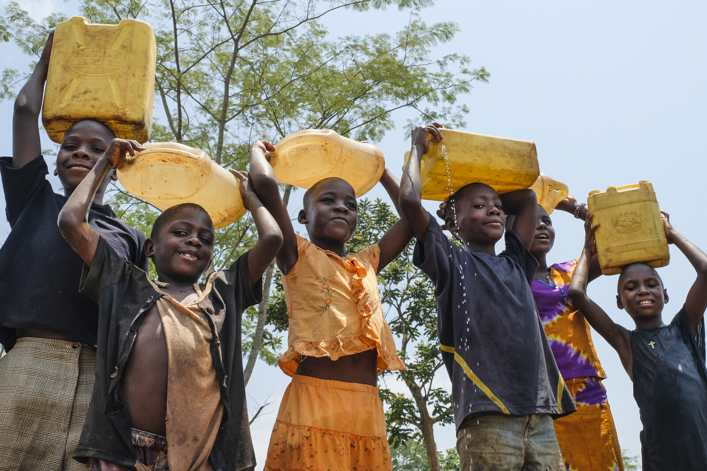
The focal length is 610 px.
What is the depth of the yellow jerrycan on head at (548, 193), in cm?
444.9
